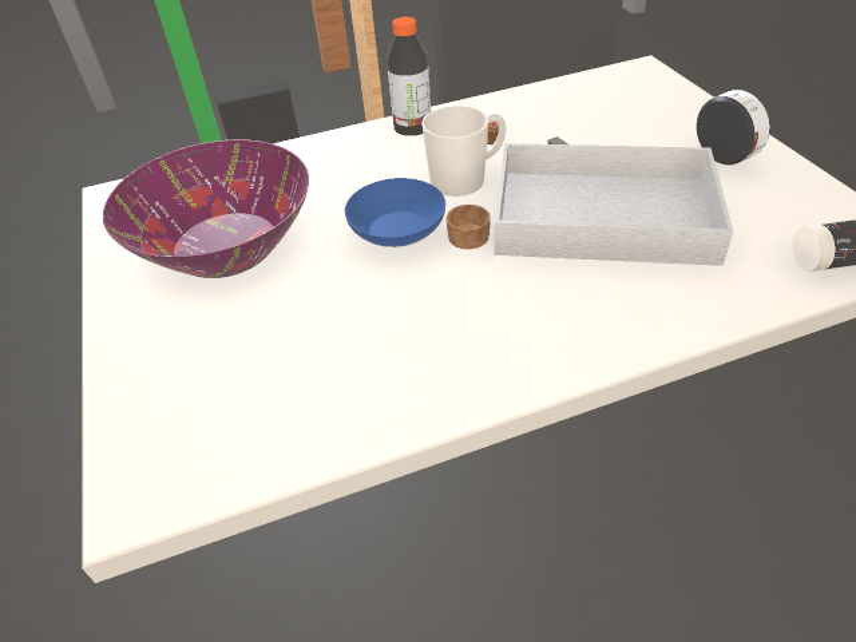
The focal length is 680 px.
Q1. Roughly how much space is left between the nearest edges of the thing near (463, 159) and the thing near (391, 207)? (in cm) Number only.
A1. 3.2

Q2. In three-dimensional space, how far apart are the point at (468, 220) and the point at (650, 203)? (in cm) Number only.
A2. 21.5

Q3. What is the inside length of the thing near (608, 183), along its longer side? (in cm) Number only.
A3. 23.4

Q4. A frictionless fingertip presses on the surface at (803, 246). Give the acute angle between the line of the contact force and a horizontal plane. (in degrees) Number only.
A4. 0

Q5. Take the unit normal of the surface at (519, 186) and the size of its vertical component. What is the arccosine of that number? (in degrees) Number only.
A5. 0

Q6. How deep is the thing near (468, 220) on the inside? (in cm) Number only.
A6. 2.5

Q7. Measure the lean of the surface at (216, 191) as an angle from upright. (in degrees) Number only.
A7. 39

